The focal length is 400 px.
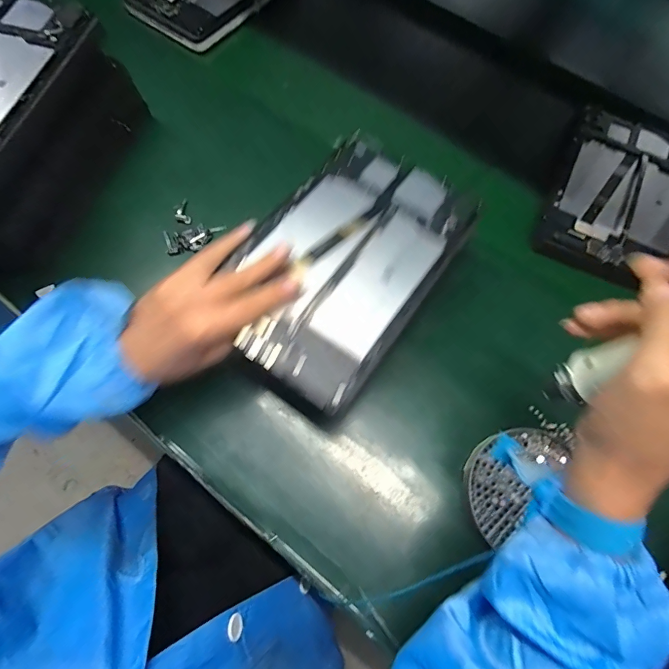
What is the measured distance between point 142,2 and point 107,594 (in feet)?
2.42

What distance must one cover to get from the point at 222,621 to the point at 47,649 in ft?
0.42

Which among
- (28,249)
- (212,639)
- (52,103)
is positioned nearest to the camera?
(212,639)

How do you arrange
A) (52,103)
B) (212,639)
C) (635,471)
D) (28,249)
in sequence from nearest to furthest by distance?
(635,471) < (212,639) < (52,103) < (28,249)

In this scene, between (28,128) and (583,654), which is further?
(28,128)

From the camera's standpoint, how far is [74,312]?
0.996ft

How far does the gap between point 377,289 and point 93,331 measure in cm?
22.5

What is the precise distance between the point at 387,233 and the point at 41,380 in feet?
0.96

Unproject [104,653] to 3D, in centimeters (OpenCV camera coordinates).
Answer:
(-15.3, 21.3, 26.5)

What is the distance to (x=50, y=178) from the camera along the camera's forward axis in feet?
1.29

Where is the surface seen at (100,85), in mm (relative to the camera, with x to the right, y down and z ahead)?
(-239, -254, 405)

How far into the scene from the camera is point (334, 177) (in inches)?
14.92

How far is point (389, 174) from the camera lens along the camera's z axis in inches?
15.06

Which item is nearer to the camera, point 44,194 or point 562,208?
point 44,194

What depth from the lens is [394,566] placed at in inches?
13.36

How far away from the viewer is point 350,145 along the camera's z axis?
39.5cm

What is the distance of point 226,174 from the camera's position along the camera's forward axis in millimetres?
603

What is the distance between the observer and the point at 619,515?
21.0cm

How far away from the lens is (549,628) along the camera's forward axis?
22.4cm

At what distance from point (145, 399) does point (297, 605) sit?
0.29 meters

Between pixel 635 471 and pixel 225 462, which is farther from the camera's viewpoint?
pixel 225 462

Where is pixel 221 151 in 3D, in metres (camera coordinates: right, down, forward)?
(-0.165, -0.269, 0.583)

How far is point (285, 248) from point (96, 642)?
31.3 cm
